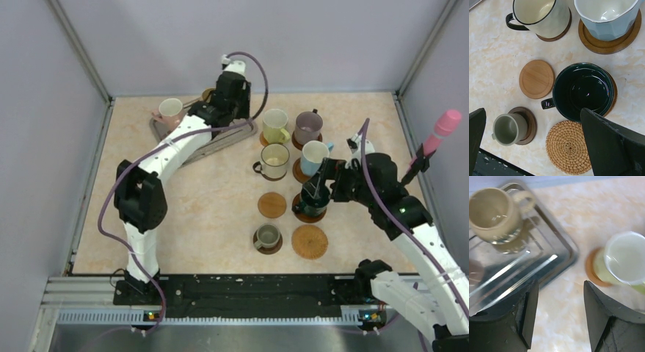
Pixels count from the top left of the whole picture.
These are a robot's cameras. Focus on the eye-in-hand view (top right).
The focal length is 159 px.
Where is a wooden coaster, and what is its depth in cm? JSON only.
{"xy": [536, 78], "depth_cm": 36.4}
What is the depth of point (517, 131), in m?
0.318
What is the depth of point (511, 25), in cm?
33.4
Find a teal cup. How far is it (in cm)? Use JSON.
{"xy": [583, 90], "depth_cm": 30.8}
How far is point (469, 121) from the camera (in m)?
0.111
